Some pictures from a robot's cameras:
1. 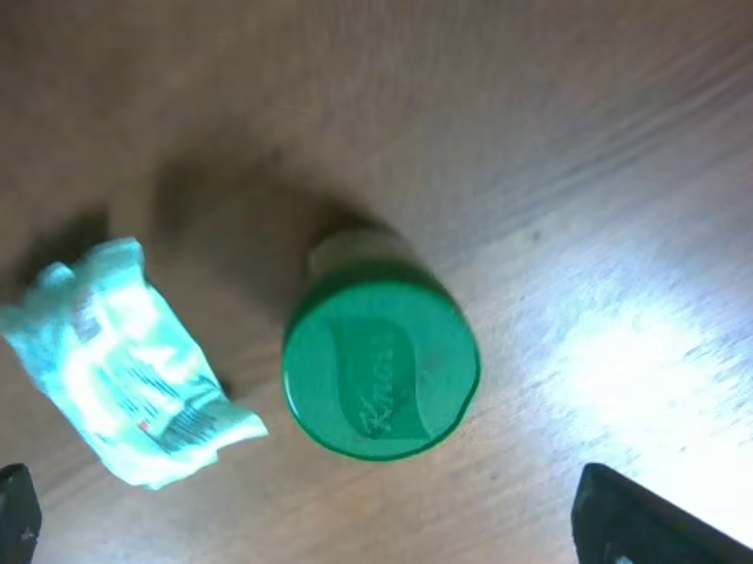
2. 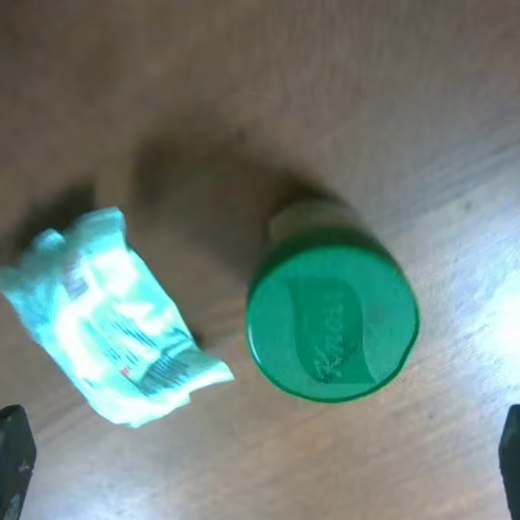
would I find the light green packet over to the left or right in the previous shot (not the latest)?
left
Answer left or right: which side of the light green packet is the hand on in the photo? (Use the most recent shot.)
right
